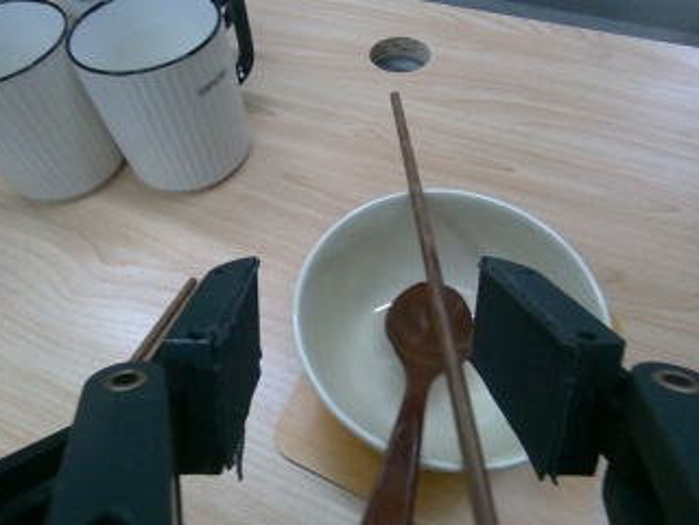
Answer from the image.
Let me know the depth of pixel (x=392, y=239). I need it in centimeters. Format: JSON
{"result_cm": 23.1}
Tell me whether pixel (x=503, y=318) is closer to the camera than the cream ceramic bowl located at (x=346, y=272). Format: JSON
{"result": true}
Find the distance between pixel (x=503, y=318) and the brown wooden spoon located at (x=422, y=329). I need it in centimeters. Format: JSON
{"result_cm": 12.8}
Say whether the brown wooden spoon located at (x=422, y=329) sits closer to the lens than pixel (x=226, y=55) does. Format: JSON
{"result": true}
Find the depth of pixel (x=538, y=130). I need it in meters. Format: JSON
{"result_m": 0.339}
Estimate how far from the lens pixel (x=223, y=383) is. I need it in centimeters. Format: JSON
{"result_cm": 7.3}
